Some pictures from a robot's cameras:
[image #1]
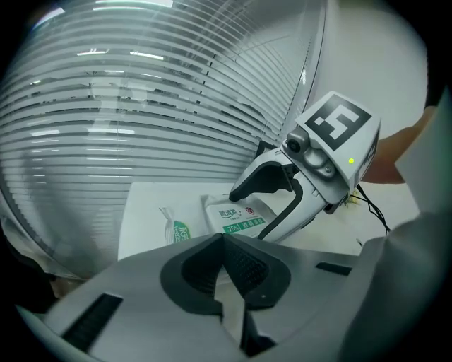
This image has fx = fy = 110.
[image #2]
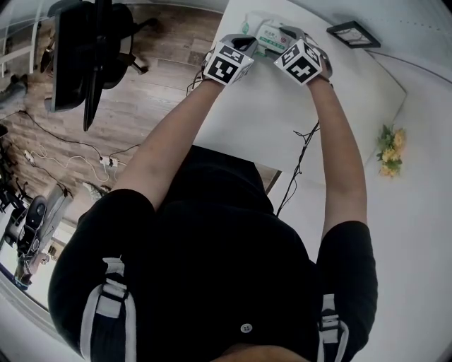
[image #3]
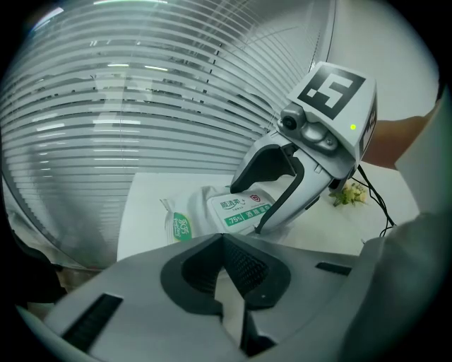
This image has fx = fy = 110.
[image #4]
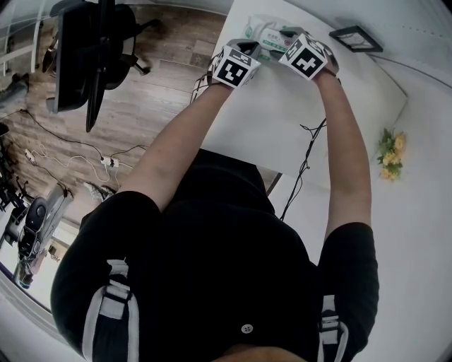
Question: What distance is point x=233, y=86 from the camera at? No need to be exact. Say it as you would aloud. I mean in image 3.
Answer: Twenty centimetres

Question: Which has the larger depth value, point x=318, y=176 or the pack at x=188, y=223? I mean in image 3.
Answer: The pack at x=188, y=223

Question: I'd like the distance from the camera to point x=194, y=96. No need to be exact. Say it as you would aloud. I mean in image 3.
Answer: Eighteen centimetres

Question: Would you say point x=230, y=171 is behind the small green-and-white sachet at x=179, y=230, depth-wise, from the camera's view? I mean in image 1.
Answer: Yep

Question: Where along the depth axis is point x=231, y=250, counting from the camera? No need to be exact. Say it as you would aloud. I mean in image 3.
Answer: Nine centimetres

